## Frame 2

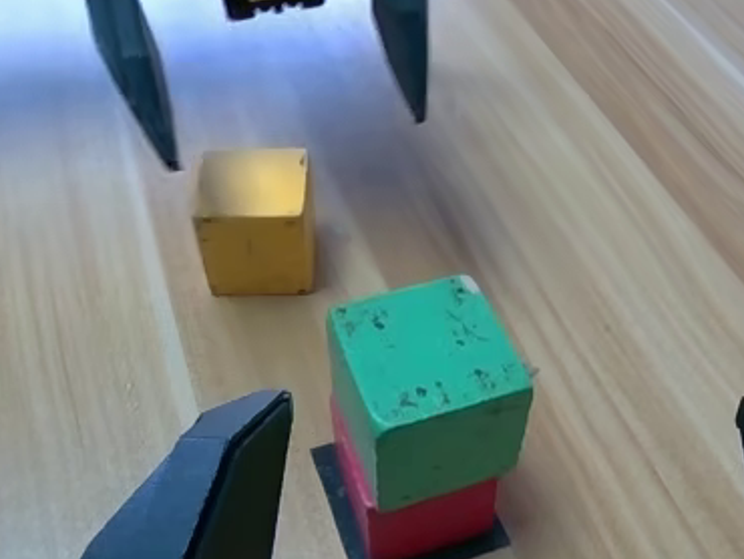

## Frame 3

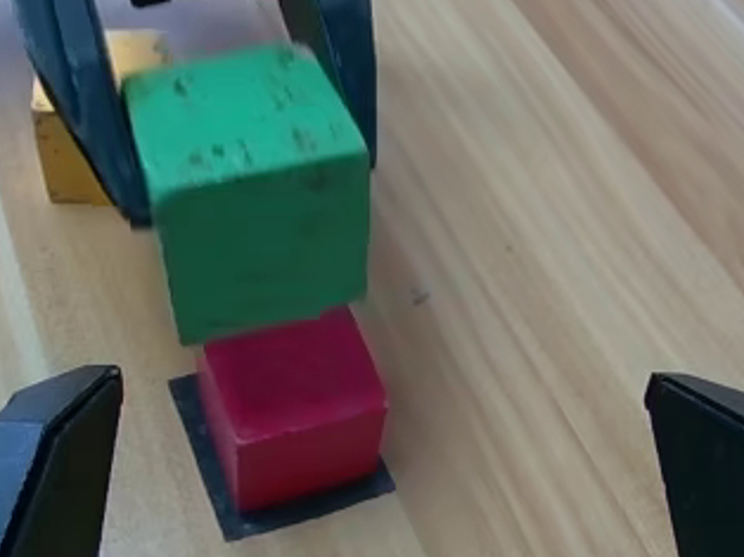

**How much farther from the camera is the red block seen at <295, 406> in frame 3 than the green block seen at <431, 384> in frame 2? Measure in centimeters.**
3.8 centimeters.

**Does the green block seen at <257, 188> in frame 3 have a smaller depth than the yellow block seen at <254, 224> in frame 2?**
Yes.

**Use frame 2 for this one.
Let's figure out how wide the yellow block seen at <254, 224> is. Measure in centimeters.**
~4.2 centimeters.

